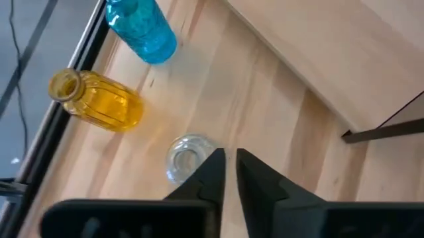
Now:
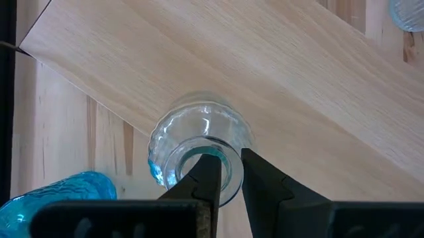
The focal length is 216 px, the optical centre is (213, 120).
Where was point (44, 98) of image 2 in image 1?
out of view
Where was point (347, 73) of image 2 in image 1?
out of view
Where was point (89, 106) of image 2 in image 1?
out of view
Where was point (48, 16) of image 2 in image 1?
out of view
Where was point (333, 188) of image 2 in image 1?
[351, 51]
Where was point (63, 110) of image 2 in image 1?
out of view
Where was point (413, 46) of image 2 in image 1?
out of view
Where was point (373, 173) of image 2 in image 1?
[390, 47]
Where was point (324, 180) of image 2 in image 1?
[344, 44]
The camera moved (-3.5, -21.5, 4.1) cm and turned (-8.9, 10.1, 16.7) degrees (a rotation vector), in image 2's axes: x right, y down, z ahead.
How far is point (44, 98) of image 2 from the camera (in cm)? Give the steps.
In image 1: out of view, so can't triangulate
Estimated depth ≈ 24.7 cm
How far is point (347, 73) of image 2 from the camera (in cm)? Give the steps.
In image 1: out of view, so can't triangulate
Estimated depth ≈ 20.2 cm
